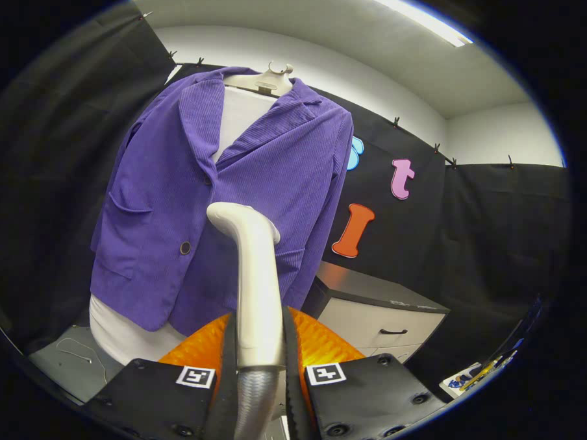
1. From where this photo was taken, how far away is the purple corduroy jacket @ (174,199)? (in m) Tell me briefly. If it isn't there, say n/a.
0.307 metres from the camera.
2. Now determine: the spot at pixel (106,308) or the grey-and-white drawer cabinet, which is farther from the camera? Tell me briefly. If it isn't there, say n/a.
The farther one is the grey-and-white drawer cabinet.
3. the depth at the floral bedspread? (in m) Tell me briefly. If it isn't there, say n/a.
n/a
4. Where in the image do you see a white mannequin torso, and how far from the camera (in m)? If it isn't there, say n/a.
(238,115), 0.346 metres
